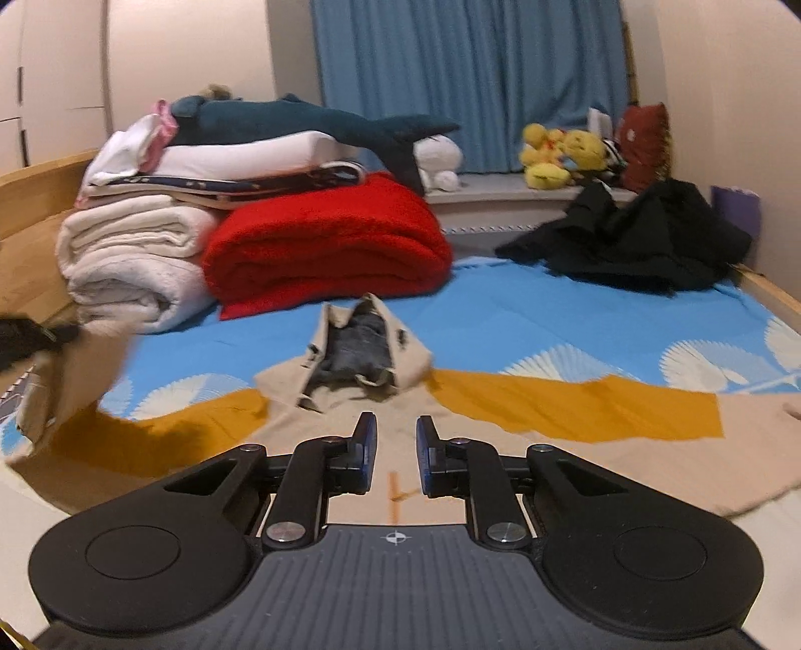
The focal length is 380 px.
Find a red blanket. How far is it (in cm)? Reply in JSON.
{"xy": [371, 238], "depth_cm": 75.7}
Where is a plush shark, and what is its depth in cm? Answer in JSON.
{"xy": [218, 120], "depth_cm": 84.6}
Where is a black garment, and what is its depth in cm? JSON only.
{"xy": [666, 242], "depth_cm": 70.7}
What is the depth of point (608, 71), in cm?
138.2
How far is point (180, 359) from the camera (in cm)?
71.7
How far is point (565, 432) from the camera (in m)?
0.42
